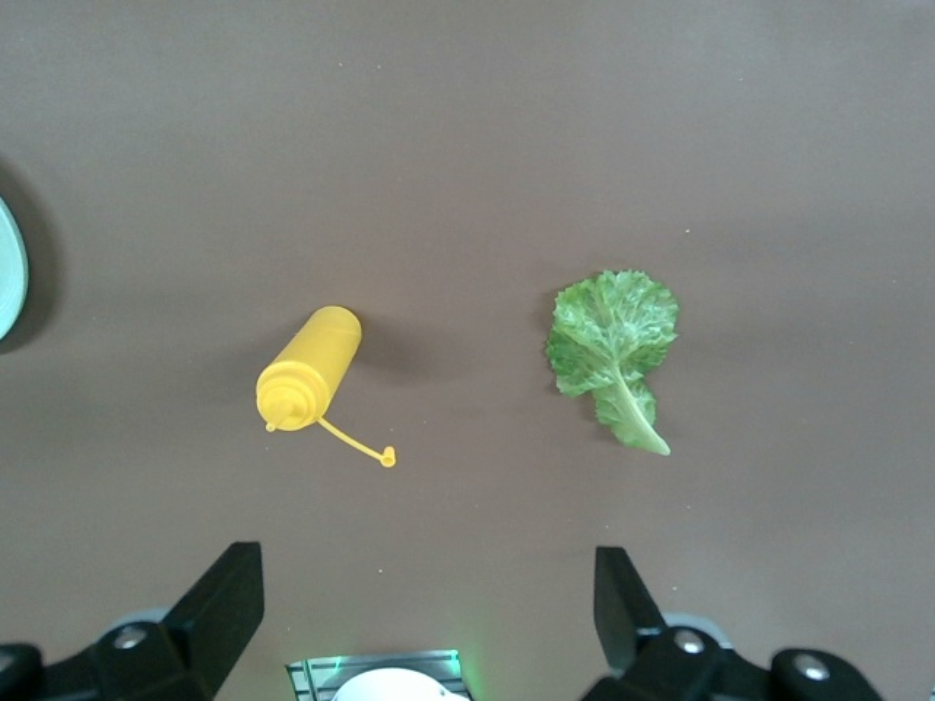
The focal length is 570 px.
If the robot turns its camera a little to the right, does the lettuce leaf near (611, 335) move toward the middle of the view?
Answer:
yes
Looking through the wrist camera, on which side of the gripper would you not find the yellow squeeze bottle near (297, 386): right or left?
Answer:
right
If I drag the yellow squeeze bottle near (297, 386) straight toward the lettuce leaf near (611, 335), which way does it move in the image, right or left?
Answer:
right
